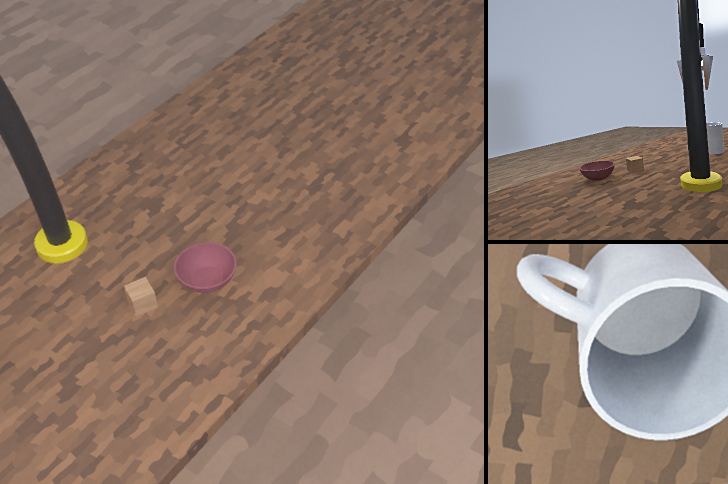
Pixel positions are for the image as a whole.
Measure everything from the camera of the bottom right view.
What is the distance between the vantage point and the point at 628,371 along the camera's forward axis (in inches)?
11.31

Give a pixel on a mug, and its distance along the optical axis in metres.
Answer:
(653, 337), 0.309 metres

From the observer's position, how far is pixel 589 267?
28.1cm

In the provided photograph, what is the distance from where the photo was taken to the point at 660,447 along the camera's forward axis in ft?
1.141

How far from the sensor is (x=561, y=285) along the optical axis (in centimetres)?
29.5
